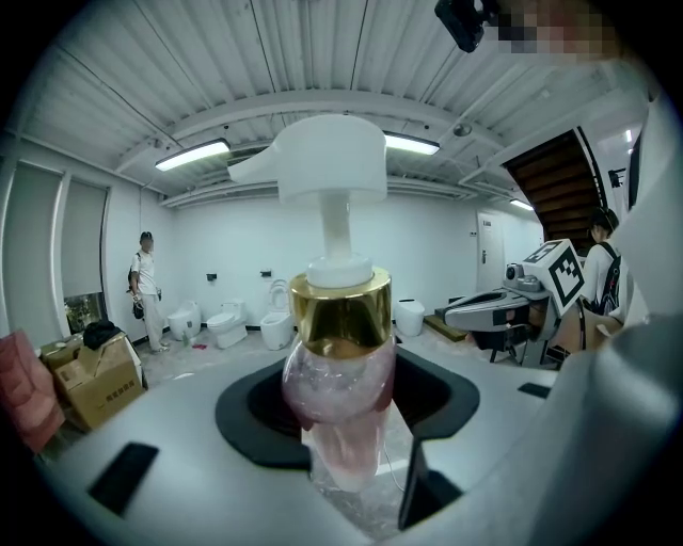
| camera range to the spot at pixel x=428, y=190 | 268 centimetres |
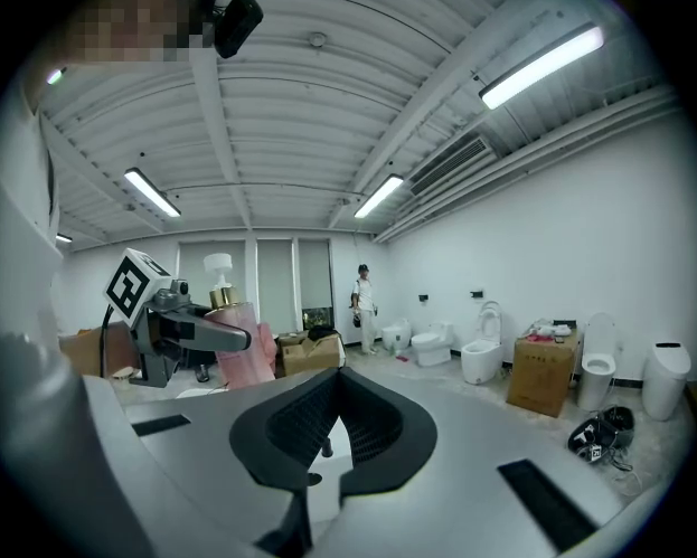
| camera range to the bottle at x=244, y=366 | 17 centimetres |
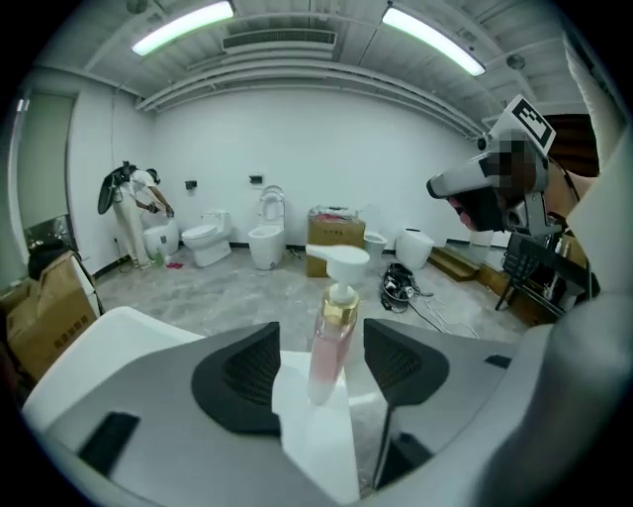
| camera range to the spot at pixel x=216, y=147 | 169 centimetres |
